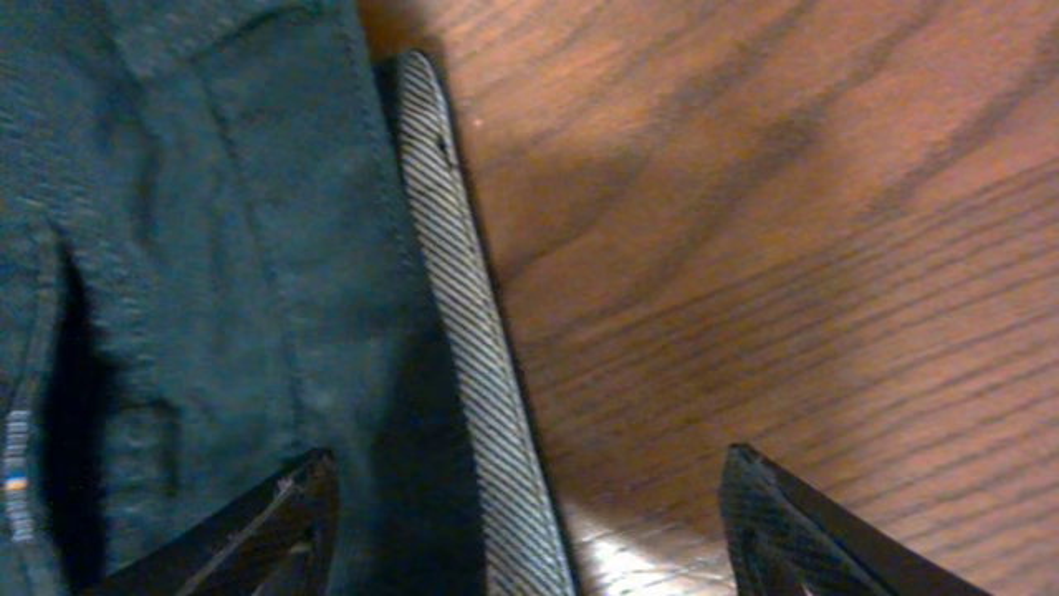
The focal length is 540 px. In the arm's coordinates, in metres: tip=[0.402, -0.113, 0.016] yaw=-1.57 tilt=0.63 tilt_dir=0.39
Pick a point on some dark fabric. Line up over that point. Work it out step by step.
Dark fabric: pixel (249, 348)
Going straight down, the gripper lands at: (550, 472)
Error right in the image ~ -0.068 m
Error up in the image ~ 0.025 m
Image right, in the arm's axes = (cos(yaw), sin(yaw)) = (cos(-1.57), sin(-1.57)) = (0.001, -1.000)
Image up, in the arm's axes = (-sin(yaw), cos(yaw)) = (1.000, 0.001)
Move = error right * image right + error up * image up = -0.068 * (0.001, -1.000) + 0.025 * (1.000, 0.001) = (0.025, 0.068) m
New position = tip + move = (0.402, -0.113) + (0.025, 0.068) = (0.427, -0.045) m
Length of the move = sqrt(0.025**2 + 0.068**2) = 0.072 m
Lined up before the move (within 0.02 m)? 0.072 >= 0.02, so no
